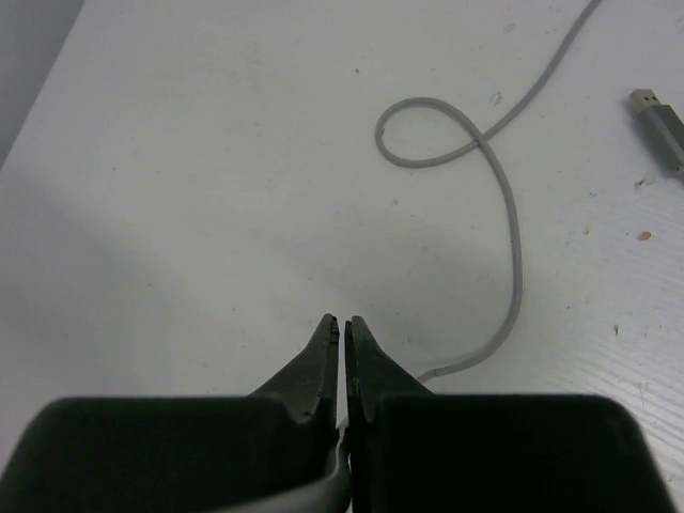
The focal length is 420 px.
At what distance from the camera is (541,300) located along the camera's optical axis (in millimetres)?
212

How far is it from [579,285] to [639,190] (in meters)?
0.055

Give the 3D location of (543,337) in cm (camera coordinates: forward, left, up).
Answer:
(20.8, -9.8, -3.9)

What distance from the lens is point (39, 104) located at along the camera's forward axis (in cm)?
44.9

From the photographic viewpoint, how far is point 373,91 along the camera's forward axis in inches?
10.94

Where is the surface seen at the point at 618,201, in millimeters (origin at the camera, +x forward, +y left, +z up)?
(207, -135, 29)

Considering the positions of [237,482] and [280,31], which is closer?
[237,482]

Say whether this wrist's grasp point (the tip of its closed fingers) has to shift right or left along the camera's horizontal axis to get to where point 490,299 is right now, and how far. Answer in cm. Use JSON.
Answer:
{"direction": "right", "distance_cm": 7.7}

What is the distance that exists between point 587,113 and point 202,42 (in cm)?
30.7

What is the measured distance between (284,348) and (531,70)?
22.1 centimetres

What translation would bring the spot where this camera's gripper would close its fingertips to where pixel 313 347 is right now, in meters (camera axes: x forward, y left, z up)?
(-0.039, 0.007, 0.000)

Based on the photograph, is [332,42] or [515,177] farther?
[332,42]

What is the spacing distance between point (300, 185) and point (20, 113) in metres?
0.451

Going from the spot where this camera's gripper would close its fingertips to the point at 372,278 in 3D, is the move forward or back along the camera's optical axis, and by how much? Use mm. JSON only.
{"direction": "forward", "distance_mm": 102}

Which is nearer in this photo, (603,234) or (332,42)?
(603,234)

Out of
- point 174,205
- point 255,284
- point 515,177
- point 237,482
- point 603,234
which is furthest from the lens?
point 174,205

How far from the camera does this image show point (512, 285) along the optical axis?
0.219 meters

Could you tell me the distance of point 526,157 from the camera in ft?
0.753

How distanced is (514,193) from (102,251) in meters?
0.328

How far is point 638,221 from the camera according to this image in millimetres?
202

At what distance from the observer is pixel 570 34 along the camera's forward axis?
23.3 cm

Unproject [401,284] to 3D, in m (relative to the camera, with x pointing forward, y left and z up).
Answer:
(0.243, -0.031, -0.015)

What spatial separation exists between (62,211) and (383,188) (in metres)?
0.317

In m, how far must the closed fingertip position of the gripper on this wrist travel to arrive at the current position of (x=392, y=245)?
0.110

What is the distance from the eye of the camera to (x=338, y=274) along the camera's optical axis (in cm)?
26.1

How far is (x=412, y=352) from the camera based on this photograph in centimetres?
23.3

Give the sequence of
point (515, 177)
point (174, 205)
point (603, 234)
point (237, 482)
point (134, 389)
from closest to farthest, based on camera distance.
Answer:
point (237, 482), point (603, 234), point (515, 177), point (134, 389), point (174, 205)
